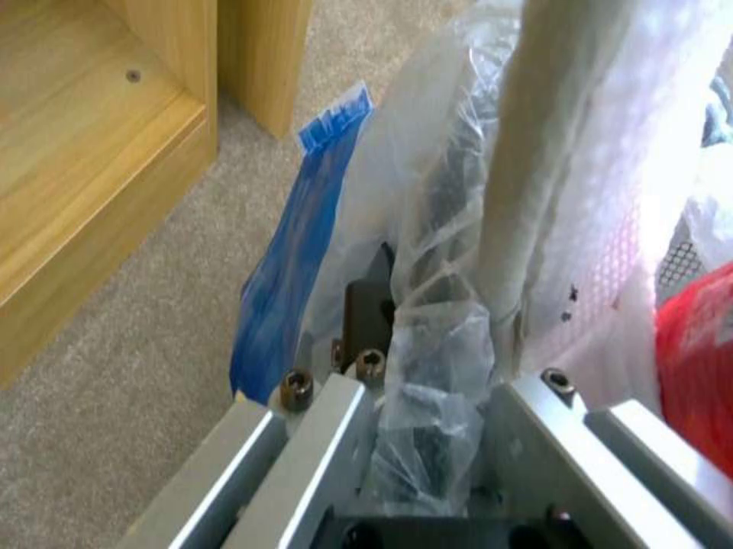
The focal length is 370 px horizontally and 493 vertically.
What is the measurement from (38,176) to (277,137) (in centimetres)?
28.6

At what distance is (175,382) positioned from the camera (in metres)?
0.40

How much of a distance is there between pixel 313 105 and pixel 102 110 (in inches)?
12.72

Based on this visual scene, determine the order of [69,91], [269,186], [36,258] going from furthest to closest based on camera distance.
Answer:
[269,186] → [69,91] → [36,258]

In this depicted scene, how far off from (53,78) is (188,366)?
258mm

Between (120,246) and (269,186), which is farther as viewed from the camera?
(269,186)

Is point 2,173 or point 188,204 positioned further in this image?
point 188,204

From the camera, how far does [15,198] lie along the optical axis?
0.32m

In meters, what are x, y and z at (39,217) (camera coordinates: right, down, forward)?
(-0.289, -0.040, 0.324)

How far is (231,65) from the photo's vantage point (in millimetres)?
506

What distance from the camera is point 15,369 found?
0.34 metres

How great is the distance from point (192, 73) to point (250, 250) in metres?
0.17

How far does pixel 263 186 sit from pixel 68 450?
12.35 inches

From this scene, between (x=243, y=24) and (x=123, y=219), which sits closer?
(x=123, y=219)

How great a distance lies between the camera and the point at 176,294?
1.404 feet

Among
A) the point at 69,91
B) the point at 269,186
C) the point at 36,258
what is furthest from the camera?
the point at 269,186

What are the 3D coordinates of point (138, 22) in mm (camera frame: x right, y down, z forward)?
(-252, -214, 407)

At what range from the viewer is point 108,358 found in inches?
15.10

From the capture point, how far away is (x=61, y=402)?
0.36 metres

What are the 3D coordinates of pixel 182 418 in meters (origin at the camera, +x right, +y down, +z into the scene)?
(-0.193, 0.112, 0.390)

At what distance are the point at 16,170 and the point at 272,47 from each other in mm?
276

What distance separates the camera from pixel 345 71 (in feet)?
2.22

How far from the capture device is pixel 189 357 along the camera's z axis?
412 millimetres
